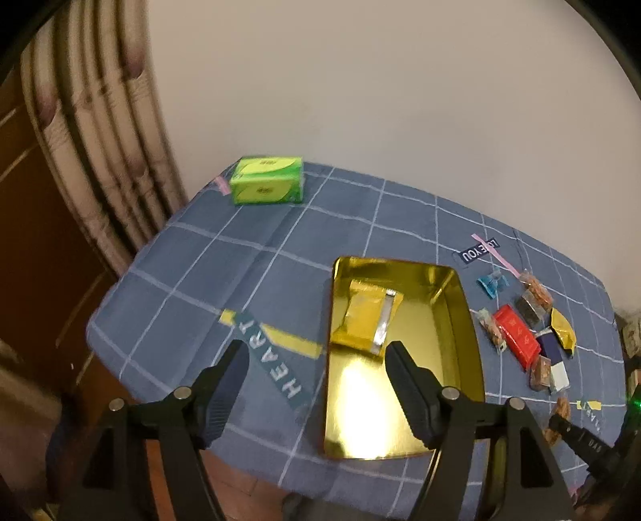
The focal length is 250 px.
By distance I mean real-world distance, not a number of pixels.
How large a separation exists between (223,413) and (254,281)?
0.275m

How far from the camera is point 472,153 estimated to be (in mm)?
397

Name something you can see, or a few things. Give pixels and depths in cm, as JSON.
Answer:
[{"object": "blue checked tablecloth", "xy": [200, 281], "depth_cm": 33.9}, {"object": "gold tin", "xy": [461, 321], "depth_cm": 27.7}]

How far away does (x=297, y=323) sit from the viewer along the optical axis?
1.000 ft

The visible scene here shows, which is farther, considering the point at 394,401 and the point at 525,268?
the point at 525,268

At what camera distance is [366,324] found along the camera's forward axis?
0.924ft

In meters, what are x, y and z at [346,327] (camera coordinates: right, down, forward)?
(0.036, 0.058, 0.281)

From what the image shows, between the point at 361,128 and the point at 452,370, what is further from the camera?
the point at 361,128

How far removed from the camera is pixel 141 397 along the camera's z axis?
225 mm

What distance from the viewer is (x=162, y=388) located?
237 millimetres

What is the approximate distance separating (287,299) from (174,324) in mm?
163

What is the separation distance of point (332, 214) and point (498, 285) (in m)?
0.328

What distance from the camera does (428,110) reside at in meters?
0.372

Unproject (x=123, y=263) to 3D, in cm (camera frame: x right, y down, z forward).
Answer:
(-66.7, -4.9, 66.5)

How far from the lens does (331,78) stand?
391mm

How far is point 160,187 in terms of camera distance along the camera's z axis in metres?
0.717

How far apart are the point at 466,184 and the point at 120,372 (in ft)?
2.389

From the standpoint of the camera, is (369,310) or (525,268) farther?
(525,268)
